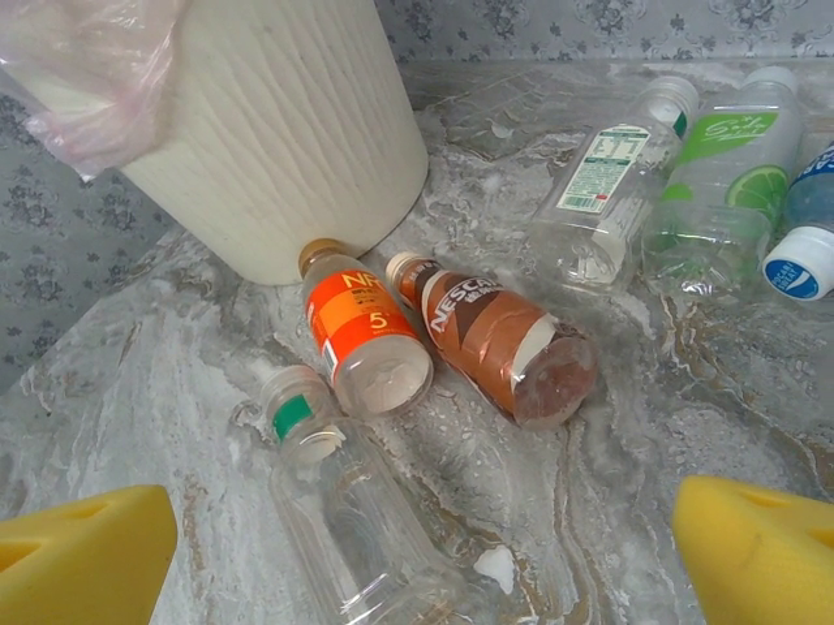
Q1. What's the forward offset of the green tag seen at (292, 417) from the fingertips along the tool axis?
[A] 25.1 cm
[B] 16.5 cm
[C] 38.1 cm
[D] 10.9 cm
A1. B

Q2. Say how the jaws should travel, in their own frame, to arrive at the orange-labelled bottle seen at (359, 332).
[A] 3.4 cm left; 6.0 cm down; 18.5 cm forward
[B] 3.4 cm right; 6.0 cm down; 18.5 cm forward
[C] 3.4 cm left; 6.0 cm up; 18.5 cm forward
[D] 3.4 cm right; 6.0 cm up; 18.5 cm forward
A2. A

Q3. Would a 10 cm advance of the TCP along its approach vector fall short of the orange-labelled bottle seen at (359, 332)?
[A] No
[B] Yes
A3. B

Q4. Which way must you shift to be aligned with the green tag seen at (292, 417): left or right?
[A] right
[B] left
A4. B

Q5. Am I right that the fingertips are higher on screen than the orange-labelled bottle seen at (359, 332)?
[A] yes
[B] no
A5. B

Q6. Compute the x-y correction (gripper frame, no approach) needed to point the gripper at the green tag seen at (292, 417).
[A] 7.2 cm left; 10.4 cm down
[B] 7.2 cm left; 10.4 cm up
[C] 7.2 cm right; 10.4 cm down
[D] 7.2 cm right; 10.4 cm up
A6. A

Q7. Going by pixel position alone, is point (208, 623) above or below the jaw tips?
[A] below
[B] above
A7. A

